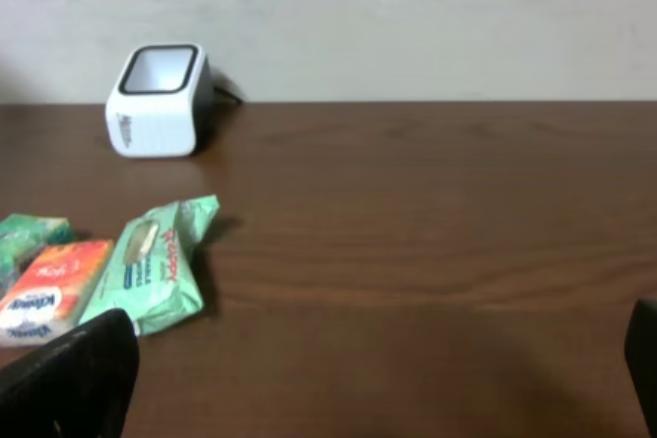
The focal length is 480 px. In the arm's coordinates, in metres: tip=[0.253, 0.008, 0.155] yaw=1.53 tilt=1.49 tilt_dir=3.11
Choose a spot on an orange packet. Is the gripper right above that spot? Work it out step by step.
Orange packet: pixel (37, 312)
Spot straight below the gripper: below the picture
Offset right in the picture ≈ -0.205 m
Offset up in the picture ≈ 0.138 m
Picture right, in the arm's axes = (cos(yaw), sin(yaw)) = (cos(1.53), sin(1.53)) = (0.041, 0.999)
Picture up, in the arm's axes = (-sin(yaw), cos(yaw)) = (-0.999, 0.041)
Move = offset right * picture right + offset up * picture up = -0.205 * (0.041, 0.999) + 0.138 * (-0.999, 0.041) = (-0.146, -0.199) m
Goal = tip + move = (0.253, 0.008) + (-0.146, -0.199) = (0.107, -0.191) m
Length of the move = sqrt((-0.146)^2 + (-0.199)^2) = 0.247 m
Lined up (within 0.02 m)? 0.247 >= 0.02, so no
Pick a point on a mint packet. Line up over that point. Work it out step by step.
Mint packet: pixel (145, 287)
Spot straight below the gripper: below the picture
Offset right in the picture ≈ -0.144 m
Offset up in the picture ≈ 0.153 m
Picture right, in the arm's axes = (cos(yaw), sin(yaw)) = (cos(1.53), sin(1.53)) = (0.041, 0.999)
Picture up, in the arm's axes = (-sin(yaw), cos(yaw)) = (-0.999, 0.041)
Move = offset right * picture right + offset up * picture up = -0.144 * (0.041, 0.999) + 0.153 * (-0.999, 0.041) = (-0.159, -0.138) m
Goal = tip + move = (0.253, 0.008) + (-0.159, -0.138) = (0.094, -0.130) m
Length of the move = sqrt((-0.159)^2 + (-0.138)^2) = 0.211 m
Already lined up (within 0.02 m)? 0.211 >= 0.02, so no
